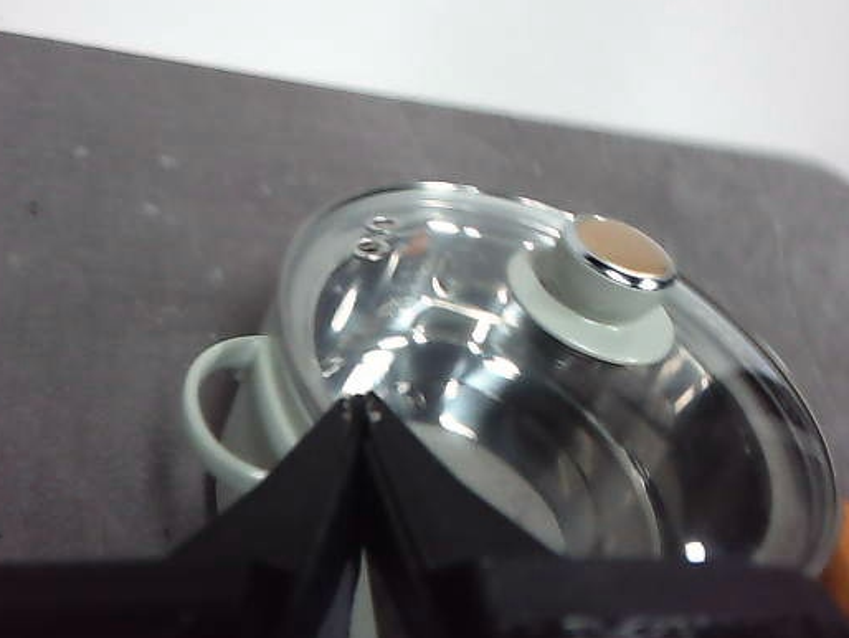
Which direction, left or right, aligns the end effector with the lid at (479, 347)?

right

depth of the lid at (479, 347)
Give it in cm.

38.6

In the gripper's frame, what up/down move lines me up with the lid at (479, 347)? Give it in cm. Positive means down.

10.3

